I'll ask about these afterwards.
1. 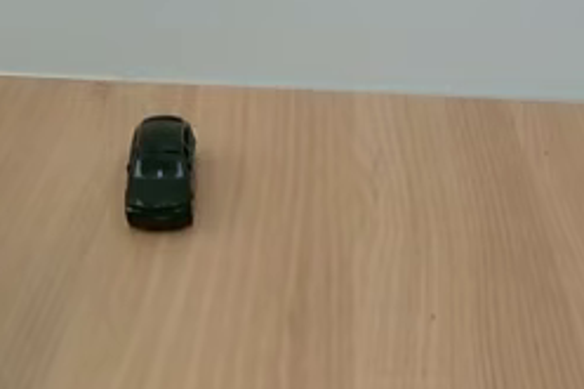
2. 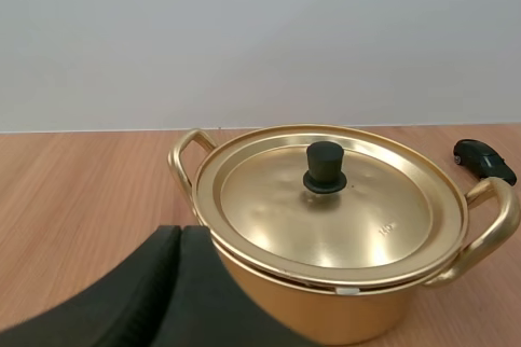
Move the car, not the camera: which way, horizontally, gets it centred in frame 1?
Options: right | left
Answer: right
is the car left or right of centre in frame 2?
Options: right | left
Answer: right
